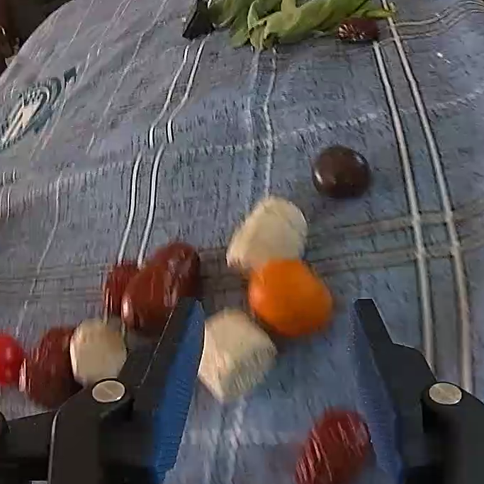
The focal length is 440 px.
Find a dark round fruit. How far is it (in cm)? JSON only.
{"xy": [339, 169], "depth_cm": 19.5}
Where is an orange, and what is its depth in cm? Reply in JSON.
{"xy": [288, 297], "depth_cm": 15.1}
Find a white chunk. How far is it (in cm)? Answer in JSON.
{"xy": [237, 358], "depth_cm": 14.0}
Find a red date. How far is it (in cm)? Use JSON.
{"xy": [335, 451], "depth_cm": 12.0}
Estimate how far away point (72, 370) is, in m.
0.177
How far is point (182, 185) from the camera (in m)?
0.243
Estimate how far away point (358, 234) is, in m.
0.186
